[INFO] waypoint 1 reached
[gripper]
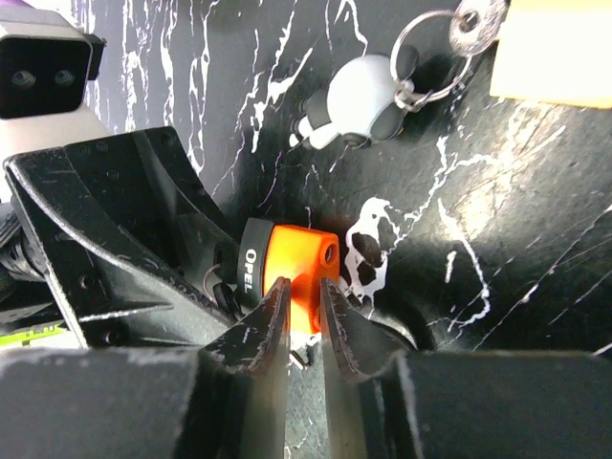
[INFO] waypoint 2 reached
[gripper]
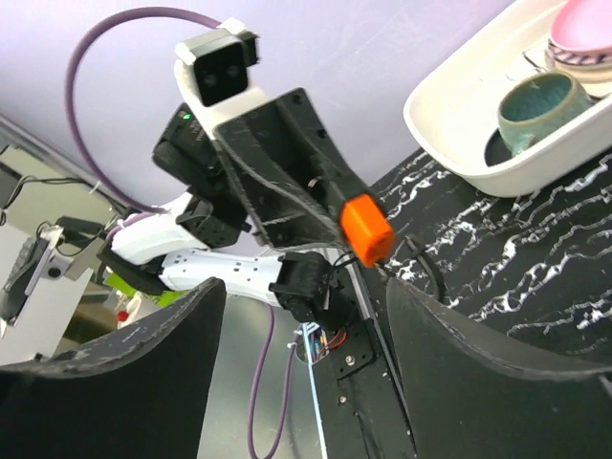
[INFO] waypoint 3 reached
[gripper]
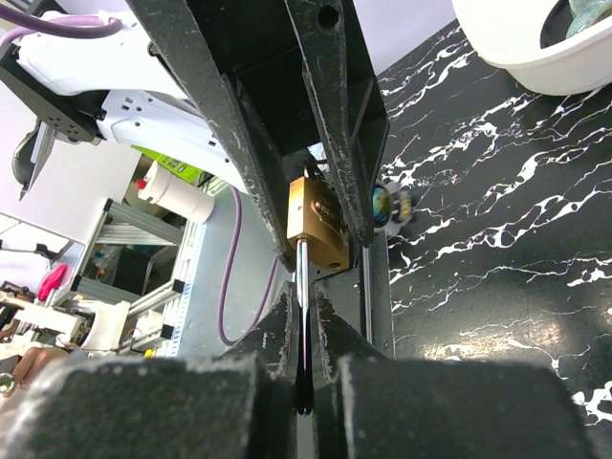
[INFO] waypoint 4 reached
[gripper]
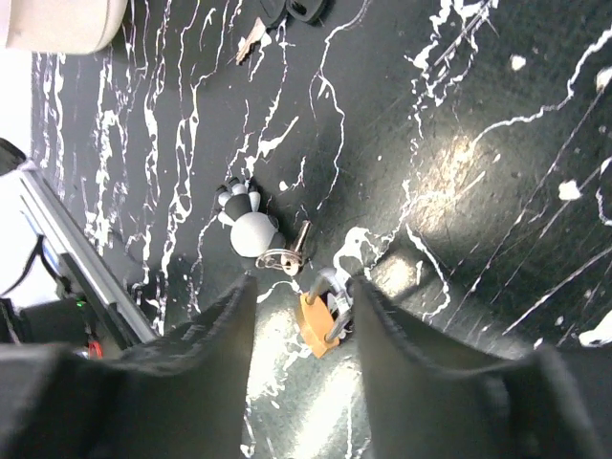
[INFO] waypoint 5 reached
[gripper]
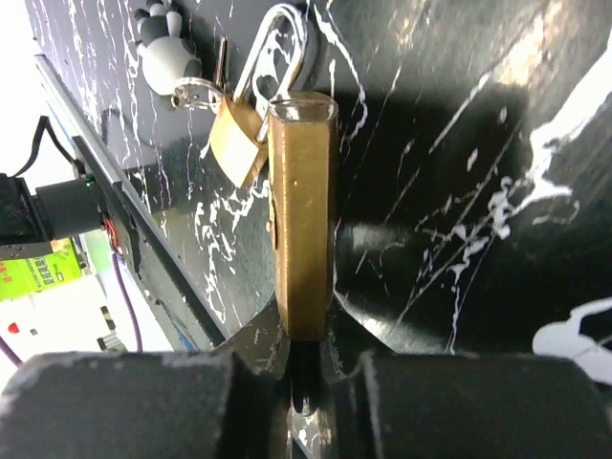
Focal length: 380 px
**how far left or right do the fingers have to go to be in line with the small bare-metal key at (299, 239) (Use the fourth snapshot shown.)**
Left: 0.4 centimetres

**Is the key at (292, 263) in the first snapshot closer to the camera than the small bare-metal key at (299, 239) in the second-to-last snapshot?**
Yes

